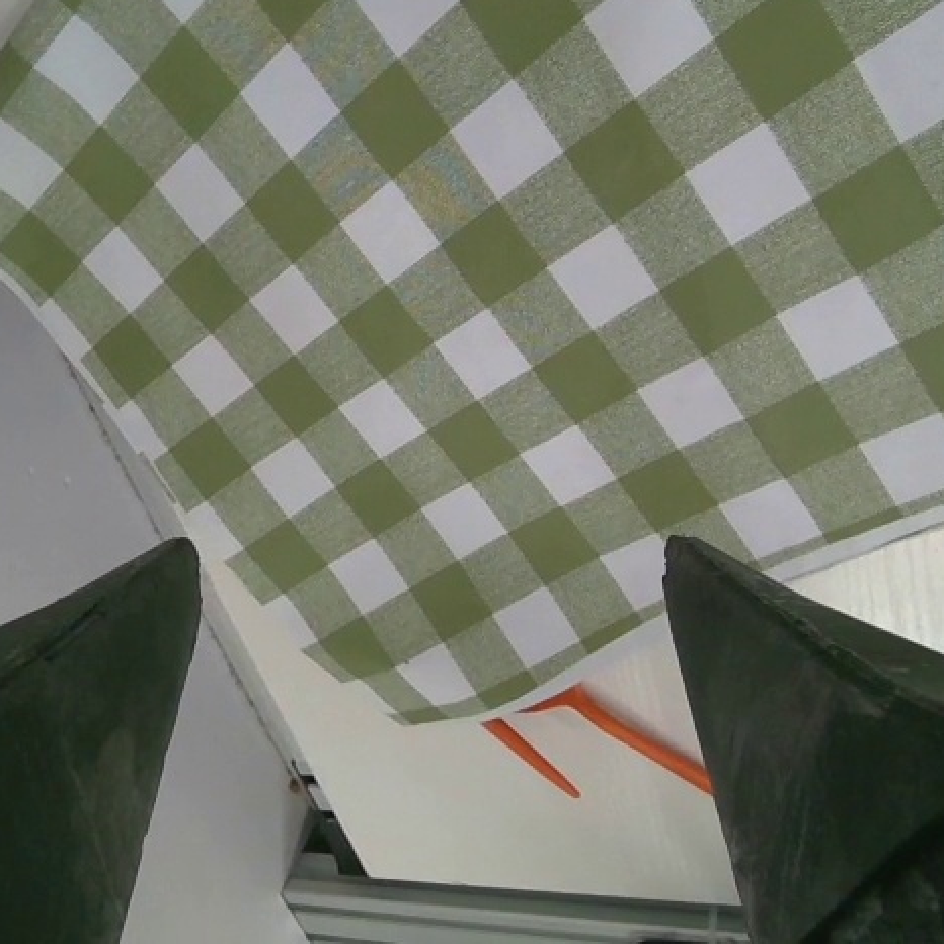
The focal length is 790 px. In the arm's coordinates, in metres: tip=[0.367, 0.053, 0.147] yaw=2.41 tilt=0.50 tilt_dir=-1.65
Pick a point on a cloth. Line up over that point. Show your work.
Cloth: pixel (473, 284)
Where the gripper would land: (560, 337)
Error right in the image ≈ -0.029 m
Error up in the image ≈ 0.016 m
Image right, in the arm's axes = (cos(yaw), sin(yaw)) = (cos(2.41), sin(2.41)) = (-0.744, 0.668)
Image up, in the arm's axes = (-sin(yaw), cos(yaw)) = (-0.668, -0.744)
Move = error right × image right + error up × image up = -0.029 × (-0.744, 0.668) + 0.016 × (-0.668, -0.744) = (0.011, -0.031) m
Goal = tip + move = (0.367, 0.053) + (0.011, -0.031) = (0.378, 0.022) m
Length of the move = √(0.011² + (-0.031)²) = 0.033 m
Lined up already (within 0.02 m)? 0.033 ≥ 0.02, so no
